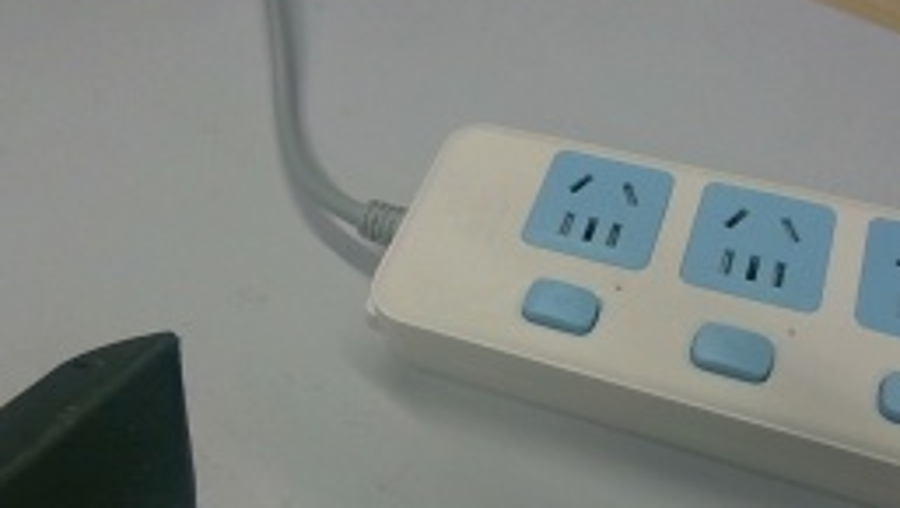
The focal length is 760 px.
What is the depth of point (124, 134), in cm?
28.0
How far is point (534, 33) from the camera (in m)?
0.289
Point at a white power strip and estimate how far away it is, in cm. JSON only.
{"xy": [719, 310], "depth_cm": 18.5}
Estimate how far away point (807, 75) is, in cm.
26.4
